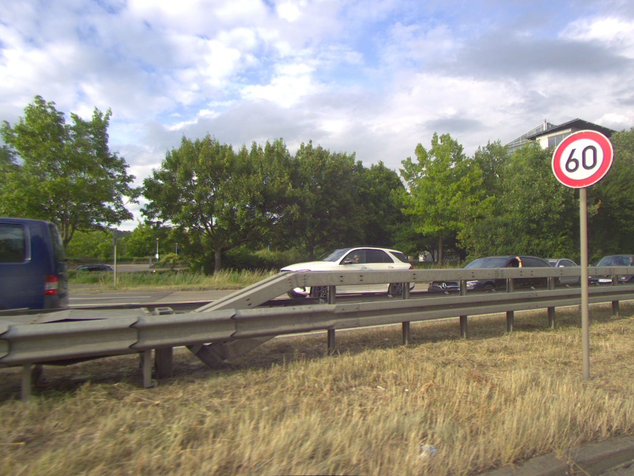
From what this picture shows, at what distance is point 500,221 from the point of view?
31.6 m

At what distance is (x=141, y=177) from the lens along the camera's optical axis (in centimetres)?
2641

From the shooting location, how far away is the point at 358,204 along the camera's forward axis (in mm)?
42170

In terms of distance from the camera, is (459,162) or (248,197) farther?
(459,162)

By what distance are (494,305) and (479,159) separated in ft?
120

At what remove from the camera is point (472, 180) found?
35440 mm

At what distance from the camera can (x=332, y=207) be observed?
1267 inches

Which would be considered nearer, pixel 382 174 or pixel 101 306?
pixel 101 306

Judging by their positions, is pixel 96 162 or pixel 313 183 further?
pixel 313 183

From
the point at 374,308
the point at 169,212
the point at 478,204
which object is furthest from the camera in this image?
the point at 478,204

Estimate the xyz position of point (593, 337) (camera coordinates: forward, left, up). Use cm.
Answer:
(673, -484, -167)

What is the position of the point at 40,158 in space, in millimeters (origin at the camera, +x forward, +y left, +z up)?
(25084, 17528, 4806)

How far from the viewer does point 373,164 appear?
51.1 meters

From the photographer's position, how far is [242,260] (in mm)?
35044

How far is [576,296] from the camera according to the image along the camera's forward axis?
7829 mm

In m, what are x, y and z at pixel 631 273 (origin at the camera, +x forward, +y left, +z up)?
(9.97, -8.17, -0.89)

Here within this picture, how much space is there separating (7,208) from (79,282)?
2445cm

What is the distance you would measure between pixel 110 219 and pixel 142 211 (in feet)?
7.63

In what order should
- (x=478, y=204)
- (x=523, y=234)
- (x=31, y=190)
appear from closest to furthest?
(x=31, y=190) < (x=523, y=234) < (x=478, y=204)

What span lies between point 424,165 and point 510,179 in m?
7.65

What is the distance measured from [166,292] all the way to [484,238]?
24.4m

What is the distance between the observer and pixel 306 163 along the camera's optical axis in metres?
34.2

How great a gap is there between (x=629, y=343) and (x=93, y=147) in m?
29.7
